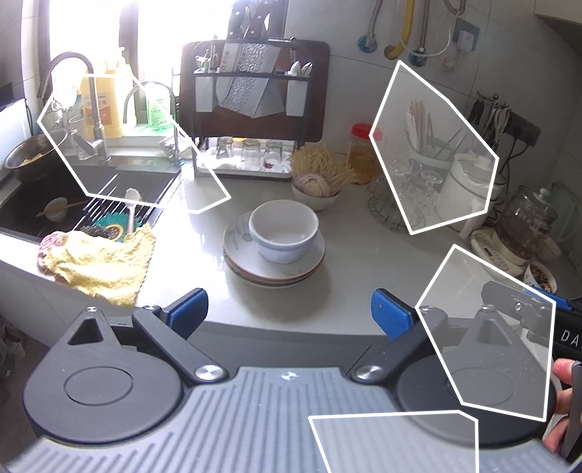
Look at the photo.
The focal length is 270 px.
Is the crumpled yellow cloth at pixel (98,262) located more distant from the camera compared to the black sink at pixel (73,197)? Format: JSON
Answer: {"estimate": false}
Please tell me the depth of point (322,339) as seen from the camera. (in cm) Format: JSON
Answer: {"estimate_cm": 43.2}
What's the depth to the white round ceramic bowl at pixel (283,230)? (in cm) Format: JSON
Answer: {"estimate_cm": 53.8}
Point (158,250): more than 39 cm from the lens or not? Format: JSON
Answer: {"estimate": true}
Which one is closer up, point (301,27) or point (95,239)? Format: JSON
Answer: {"estimate": "point (95,239)"}
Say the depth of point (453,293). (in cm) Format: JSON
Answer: {"estimate_cm": 51.3}
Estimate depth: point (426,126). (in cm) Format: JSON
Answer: {"estimate_cm": 71.2}
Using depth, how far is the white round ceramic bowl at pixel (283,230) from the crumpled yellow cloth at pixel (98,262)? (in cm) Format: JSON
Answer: {"estimate_cm": 38.5}
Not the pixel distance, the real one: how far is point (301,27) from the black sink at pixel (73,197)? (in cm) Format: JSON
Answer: {"estimate_cm": 99.0}
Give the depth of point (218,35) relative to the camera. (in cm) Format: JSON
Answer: {"estimate_cm": 50.8}
